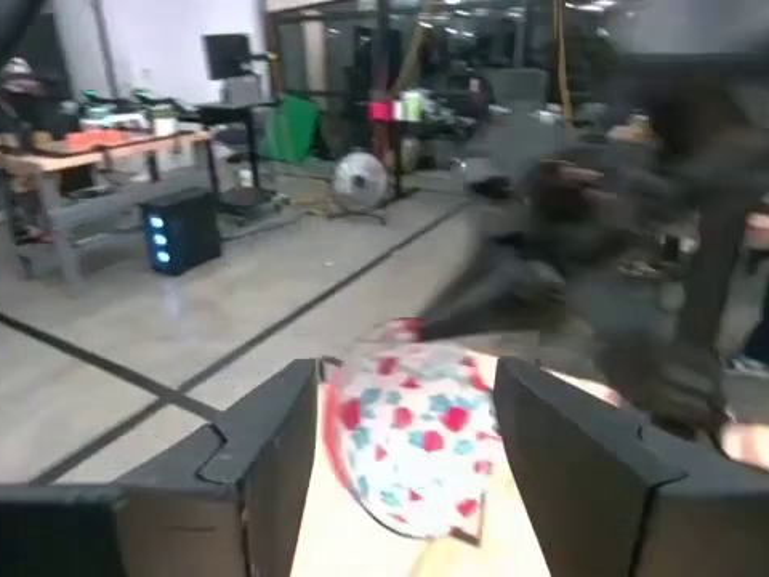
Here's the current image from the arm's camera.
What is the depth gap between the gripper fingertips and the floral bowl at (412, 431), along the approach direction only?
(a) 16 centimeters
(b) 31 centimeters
(a) 16 centimeters
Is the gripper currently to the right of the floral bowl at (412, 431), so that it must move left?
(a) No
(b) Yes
(a) No
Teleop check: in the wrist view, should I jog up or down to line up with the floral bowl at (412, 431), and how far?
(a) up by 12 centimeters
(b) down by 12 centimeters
(b) down by 12 centimeters
